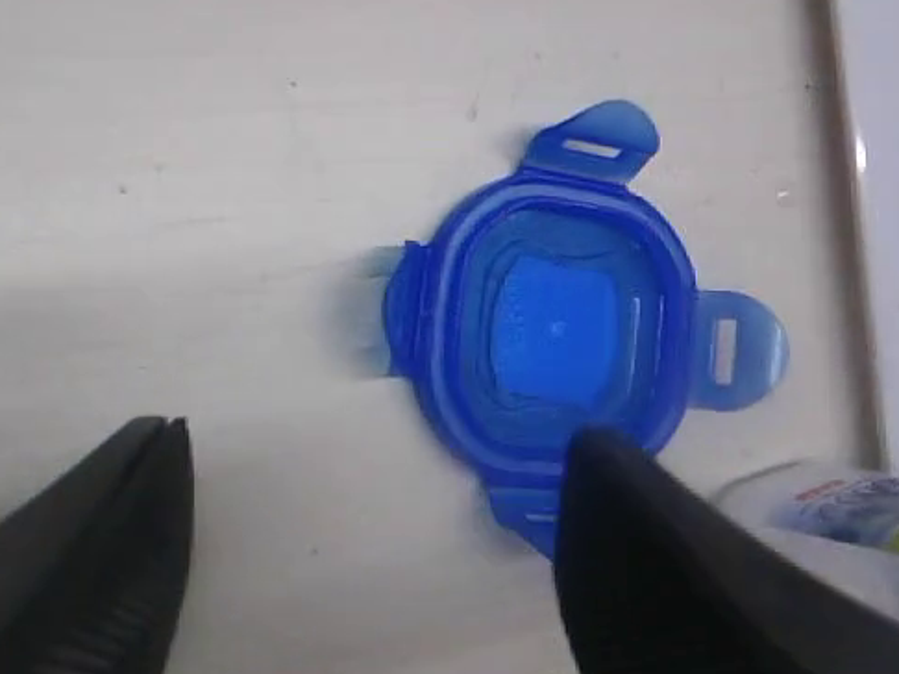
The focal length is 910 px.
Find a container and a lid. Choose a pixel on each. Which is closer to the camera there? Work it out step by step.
Container: at (879, 515), depth ~ 21.6 cm
Lid: at (557, 341), depth ~ 24.3 cm
Comparison: 21.6 < 24.3
Closer to the camera: container
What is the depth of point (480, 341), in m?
0.23
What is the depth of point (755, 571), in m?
0.09
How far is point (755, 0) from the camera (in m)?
0.28
